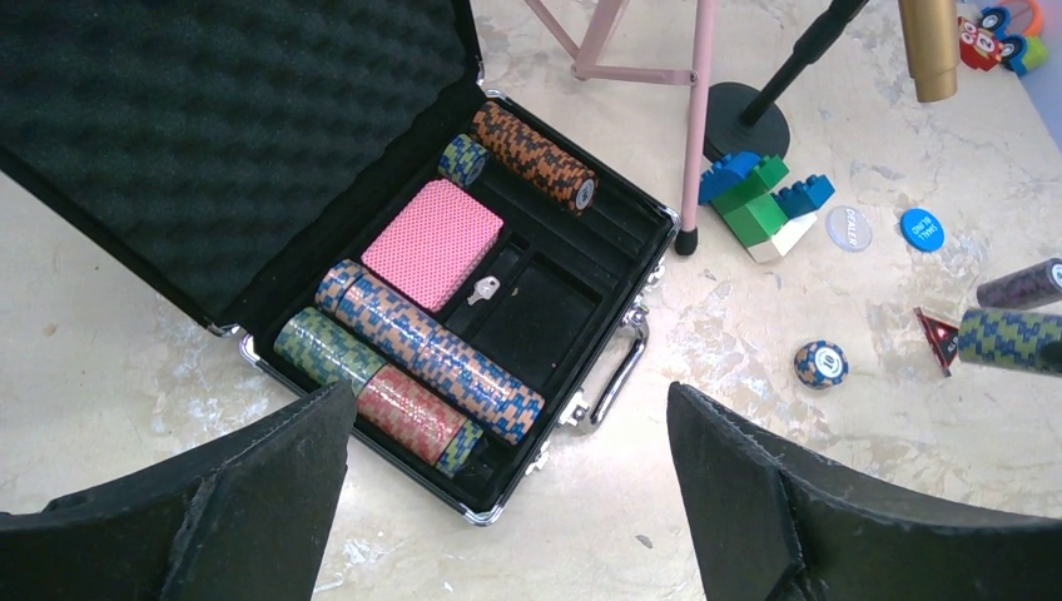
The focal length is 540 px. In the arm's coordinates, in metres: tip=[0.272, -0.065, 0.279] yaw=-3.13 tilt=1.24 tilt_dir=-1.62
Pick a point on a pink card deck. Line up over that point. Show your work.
Pink card deck: at (432, 242)
Where the gripper would land: (457, 470)
Gap right in the picture ≈ -0.029 m
Gap up in the picture ≈ 0.170 m
Picture right, in the arm's axes = (cos(yaw), sin(yaw)) = (cos(-3.13), sin(-3.13)) = (-1.000, -0.012)
Picture up, in the arm's axes = (-sin(yaw), cos(yaw)) = (0.012, -1.000)
Move = gap right × picture right + gap up × picture up = -0.029 × (-1.000, -0.012) + 0.170 × (0.012, -1.000) = (0.031, -0.170) m
Goal = tip + move = (0.272, -0.065) + (0.031, -0.170) = (0.303, -0.235) m
Distance to move = √(0.031² + (-0.170)²) = 0.173 m
Lined up to begin with (within 0.02 m)? 0.173 ≥ 0.02, so no
